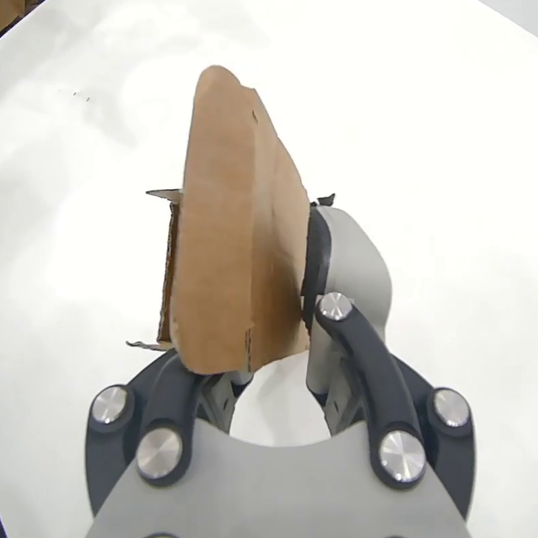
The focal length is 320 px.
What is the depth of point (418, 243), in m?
0.232
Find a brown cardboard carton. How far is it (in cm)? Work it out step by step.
Pixel: (231, 308)
Edge pixels: (224, 69), (236, 370)
Size in pixels = sqrt((236 - 224)**2 + (370 - 69)**2) = 301 px
Physical size ~ 7.6 cm
Depth = focal length * physical size / size in pixels = 320 * 7.6 / 301 = 8.1 cm
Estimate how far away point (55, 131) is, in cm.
33.4
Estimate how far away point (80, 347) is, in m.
0.259
